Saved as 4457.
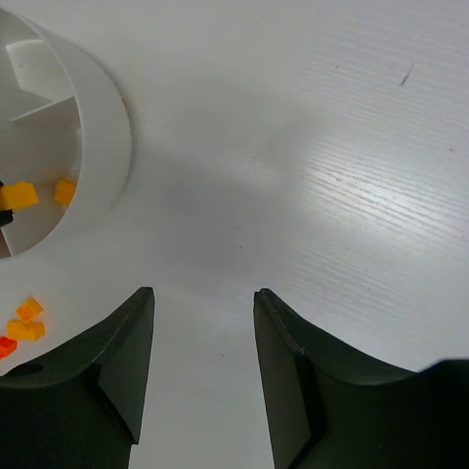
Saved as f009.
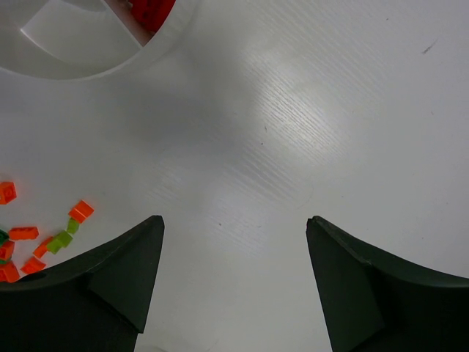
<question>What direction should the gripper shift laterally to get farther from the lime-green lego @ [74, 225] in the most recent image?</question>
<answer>Right</answer>
